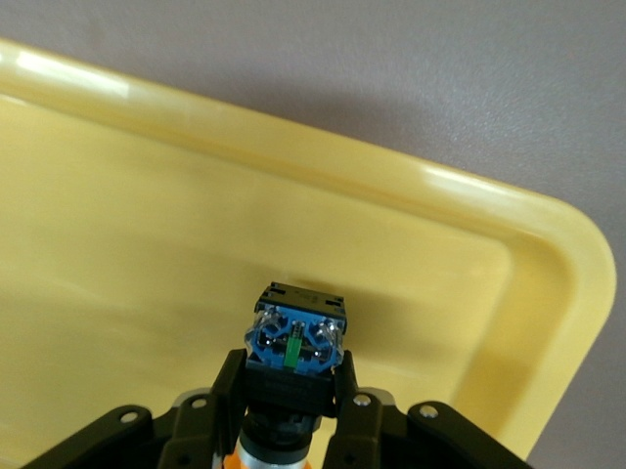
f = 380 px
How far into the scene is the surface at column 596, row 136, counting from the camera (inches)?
5.5

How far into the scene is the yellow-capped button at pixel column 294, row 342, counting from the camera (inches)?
5.4

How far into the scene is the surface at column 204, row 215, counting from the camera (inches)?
6.6

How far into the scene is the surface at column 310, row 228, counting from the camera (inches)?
6.4

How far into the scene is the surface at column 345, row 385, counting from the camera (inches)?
5.1

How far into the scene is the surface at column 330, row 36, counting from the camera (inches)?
5.6

